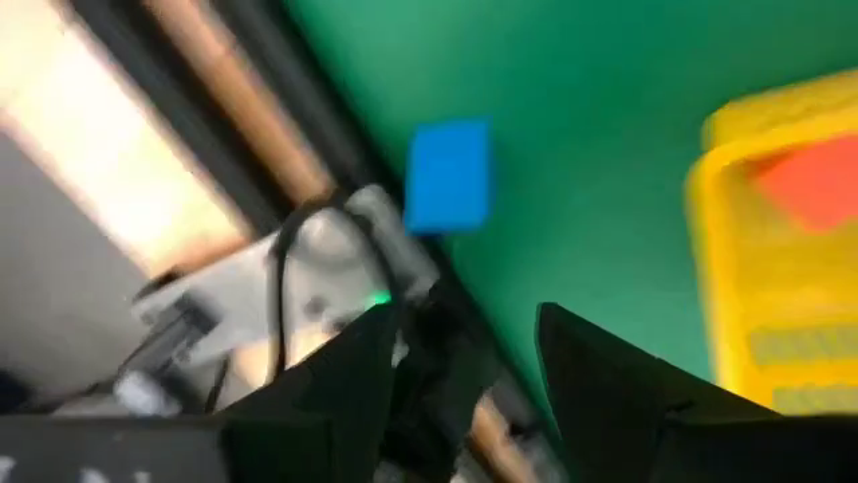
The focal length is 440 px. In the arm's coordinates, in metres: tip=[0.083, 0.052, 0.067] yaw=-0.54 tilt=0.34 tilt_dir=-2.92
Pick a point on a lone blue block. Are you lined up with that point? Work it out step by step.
Lone blue block: pixel (447, 175)
Spot straight below the gripper: (504, 200)
Offset right in the image ~ -0.019 m
Offset up in the image ~ 0.013 m
Image right, in the arm's axes = (cos(yaw), sin(yaw)) = (cos(-0.54), sin(-0.54)) = (0.858, -0.514)
Image up, in the arm's axes = (-sin(yaw), cos(yaw)) = (0.514, 0.858)
Move = offset right * image right + offset up * image up = -0.019 * (0.858, -0.514) + 0.013 * (0.514, 0.858) = (-0.010, 0.021) m
New position = tip + move = (0.083, 0.052) + (-0.010, 0.021) = (0.073, 0.073) m
Distance to move = sqrt((-0.010)**2 + 0.021**2) = 0.023 m
Lined up (within 0.02 m)? 0.023 >= 0.02, so no
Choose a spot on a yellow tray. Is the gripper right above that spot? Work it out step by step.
Yellow tray: pixel (786, 255)
Spot straight below the gripper: (504, 200)
Offset right in the image ~ 0.092 m
Offset up in the image ~ -0.003 m
Image right, in the arm's axes = (cos(yaw), sin(yaw)) = (cos(-0.54), sin(-0.54)) = (0.858, -0.514)
Image up, in the arm's axes = (-sin(yaw), cos(yaw)) = (0.514, 0.858)
Move = offset right * image right + offset up * image up = 0.092 * (0.858, -0.514) + (-0.003) * (0.514, 0.858) = (0.077, -0.050) m
New position = tip + move = (0.083, 0.052) + (0.077, -0.050) = (0.160, 0.002) m
Distance to move = sqrt(0.077**2 + (-0.050)**2) = 0.092 m
Lined up (within 0.02 m)? 0.092 >= 0.02, so no
